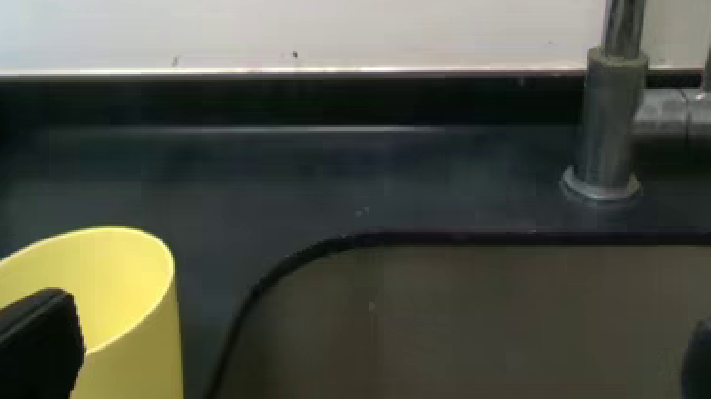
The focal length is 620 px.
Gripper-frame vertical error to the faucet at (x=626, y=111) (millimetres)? down 99mm
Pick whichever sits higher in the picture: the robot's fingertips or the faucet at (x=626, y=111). the faucet at (x=626, y=111)
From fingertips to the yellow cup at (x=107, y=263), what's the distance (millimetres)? 202mm
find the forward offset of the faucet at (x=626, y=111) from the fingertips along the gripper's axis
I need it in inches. 10.5in
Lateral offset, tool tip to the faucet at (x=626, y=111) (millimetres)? right 143mm
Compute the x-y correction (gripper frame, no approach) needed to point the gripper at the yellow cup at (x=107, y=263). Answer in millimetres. left 118mm, then down 101mm
